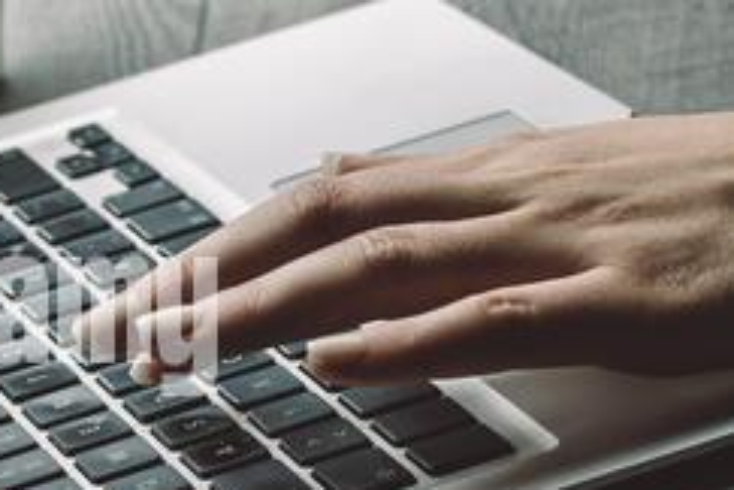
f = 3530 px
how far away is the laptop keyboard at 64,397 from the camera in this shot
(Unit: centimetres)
85 cm
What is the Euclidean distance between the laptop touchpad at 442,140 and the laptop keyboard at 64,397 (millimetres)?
155 mm
